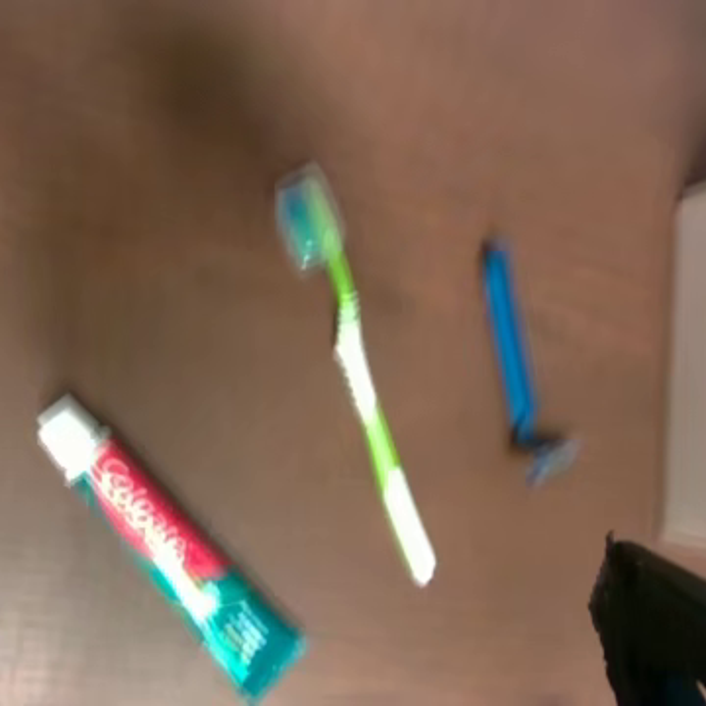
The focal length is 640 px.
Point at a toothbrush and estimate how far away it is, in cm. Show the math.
Pixel: (302, 202)
Edges: (293, 173), (425, 586)
Size in the image = sqrt((425 - 293)^2 + (586 - 173)^2) = 434 px
Actual size: about 20.5 cm
Distance from the camera = focal length * actual size / size in the image = 640 * 20.5 / 434 = 30.2 cm
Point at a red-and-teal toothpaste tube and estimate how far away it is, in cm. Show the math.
Pixel: (255, 644)
Edges: (141, 564), (189, 518)
Size in the image = sqrt((189 - 141)^2 + (564 - 518)^2) = 66 px
Actual size: about 2.6 cm
Distance from the camera = focal length * actual size / size in the image = 640 * 2.6 / 66 = 25.2 cm
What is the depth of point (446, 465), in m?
0.308
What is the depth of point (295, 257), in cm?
29.7
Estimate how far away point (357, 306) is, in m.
0.304
